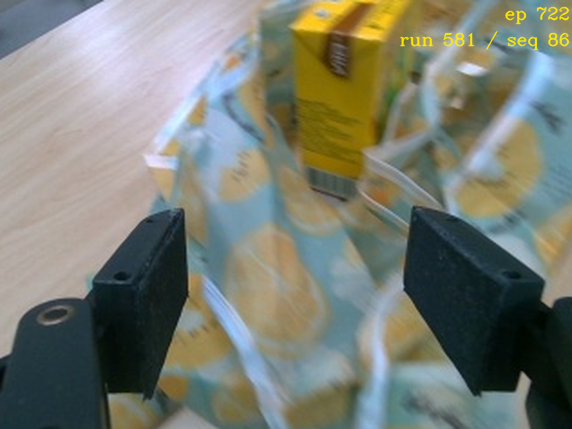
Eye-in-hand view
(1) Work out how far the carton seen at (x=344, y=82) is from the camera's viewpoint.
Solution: Roughly 17.9 cm from the viewpoint.
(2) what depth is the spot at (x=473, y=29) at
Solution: Close to 23.9 cm.
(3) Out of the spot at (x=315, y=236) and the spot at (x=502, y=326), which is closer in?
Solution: Closer: the spot at (x=502, y=326)
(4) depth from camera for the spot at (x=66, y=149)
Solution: About 30.2 cm from the camera.
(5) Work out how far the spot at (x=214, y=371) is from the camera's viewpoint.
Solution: I'd estimate 16.4 cm.
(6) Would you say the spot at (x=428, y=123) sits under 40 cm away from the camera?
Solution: Yep.
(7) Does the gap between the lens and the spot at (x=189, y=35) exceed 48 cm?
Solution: Nope.
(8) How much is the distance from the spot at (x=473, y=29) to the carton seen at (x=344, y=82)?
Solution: roughly 11.5 cm
